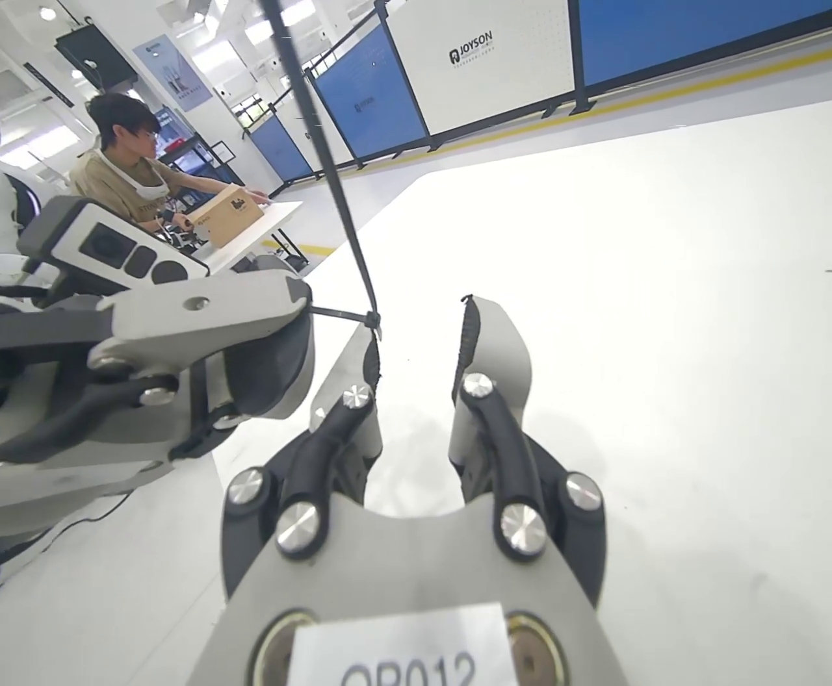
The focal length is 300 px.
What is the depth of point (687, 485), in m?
0.141
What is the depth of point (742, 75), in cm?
135.2
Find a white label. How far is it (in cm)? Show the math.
Pixel: (407, 649)
Opposite edges: (292, 644), (509, 644)
Size in pixels = 509 − 292 = 217 px
Real size ≈ 3.3 cm
Distance from the camera = focal length × real size ÷ size in pixels = 300 × 3.3 ÷ 217 = 4.6 cm
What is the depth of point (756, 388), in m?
0.153
